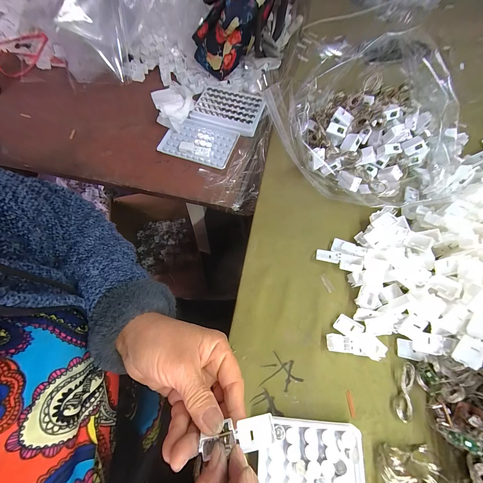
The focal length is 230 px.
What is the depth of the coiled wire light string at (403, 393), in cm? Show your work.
Edges: (407, 361), (402, 422)
Actual size ≈ 6.3 cm
Size in pixels = √((407 − 402)² + (422 − 361)²) = 61 px
Distance = focal length × actual size / size in pixels = 230 × 6.3 / 61 = 23.8 cm
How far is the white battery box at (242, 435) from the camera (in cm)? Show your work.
Edges: (199, 443), (273, 429)
Actual size ≈ 5.6 cm
Size in pixels = √((273 − 199)² + (443 − 429)²) = 75 px
Distance = focal length × actual size / size in pixels = 230 × 5.6 / 75 = 17.2 cm
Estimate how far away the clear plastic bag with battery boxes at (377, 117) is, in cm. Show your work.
Edges: (266, 105), (460, 106)
Actual size ≈ 27.6 cm
Size in pixels = √((460 − 266)² + (106 − 105)²) = 194 px
Distance = focal length × actual size / size in pixels = 230 × 27.6 / 194 = 32.7 cm
